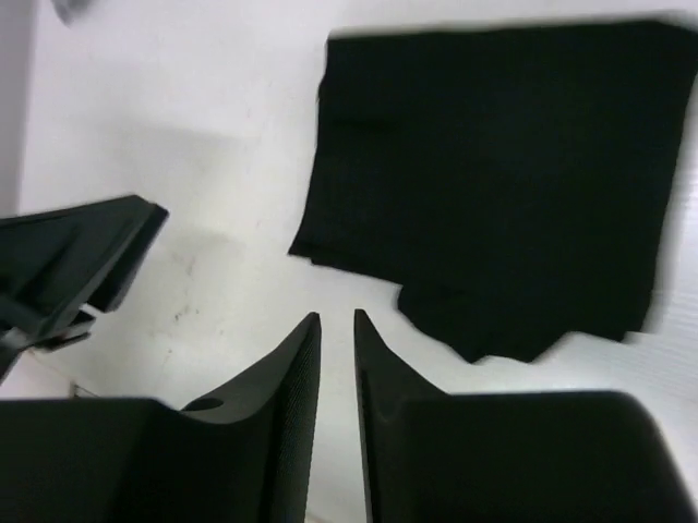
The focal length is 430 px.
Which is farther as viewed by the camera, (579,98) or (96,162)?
(96,162)

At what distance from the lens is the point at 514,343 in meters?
0.258

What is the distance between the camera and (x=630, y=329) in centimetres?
23.5

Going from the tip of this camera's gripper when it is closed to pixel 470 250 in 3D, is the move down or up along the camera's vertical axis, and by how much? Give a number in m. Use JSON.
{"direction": "up", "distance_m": 0.029}

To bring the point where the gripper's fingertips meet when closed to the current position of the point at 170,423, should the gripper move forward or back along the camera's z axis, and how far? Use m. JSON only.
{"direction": "back", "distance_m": 0.112}

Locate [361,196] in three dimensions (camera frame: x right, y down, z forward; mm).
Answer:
(7, -48, 298)

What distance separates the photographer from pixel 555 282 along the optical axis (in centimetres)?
24.9

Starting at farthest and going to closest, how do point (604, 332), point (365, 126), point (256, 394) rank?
point (365, 126)
point (604, 332)
point (256, 394)

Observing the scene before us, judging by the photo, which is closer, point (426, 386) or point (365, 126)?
point (426, 386)

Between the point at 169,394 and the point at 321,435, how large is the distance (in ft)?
0.528

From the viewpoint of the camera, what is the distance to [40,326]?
0.208 m

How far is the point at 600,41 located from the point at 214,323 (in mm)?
336

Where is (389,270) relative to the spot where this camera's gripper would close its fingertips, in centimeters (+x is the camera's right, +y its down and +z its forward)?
(3.1, -1.6, 14.3)

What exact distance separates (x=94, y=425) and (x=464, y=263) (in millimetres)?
255

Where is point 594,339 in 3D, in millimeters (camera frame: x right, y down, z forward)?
(140, 43, 244)

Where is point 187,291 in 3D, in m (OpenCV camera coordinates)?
(-0.145, 0.023, 0.380)

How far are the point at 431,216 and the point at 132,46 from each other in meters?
0.332

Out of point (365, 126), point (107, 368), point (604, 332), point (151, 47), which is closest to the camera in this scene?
point (604, 332)

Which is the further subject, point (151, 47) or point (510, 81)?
point (151, 47)

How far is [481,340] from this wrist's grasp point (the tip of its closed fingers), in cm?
14.7

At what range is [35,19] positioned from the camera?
46.0 centimetres

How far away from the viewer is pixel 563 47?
0.244 m

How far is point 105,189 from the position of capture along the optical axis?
0.422m

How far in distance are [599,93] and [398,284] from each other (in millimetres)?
162

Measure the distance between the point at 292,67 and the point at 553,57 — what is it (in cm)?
18.1

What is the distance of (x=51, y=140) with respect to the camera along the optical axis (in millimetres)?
456

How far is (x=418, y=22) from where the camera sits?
28.0cm
